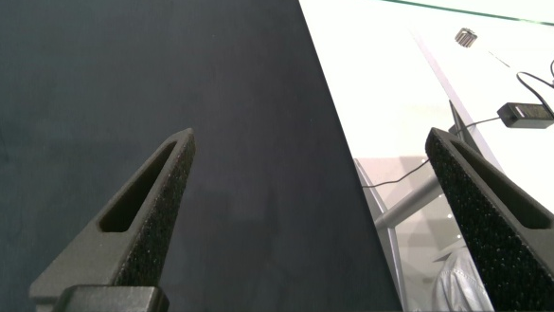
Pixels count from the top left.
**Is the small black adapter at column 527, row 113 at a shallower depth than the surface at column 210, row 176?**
nope

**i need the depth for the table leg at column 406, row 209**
100.6 centimeters

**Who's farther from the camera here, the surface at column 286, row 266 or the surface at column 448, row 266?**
the surface at column 448, row 266

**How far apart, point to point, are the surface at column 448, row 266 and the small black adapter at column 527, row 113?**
44.1 centimeters

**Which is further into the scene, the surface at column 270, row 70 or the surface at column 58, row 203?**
the surface at column 270, row 70

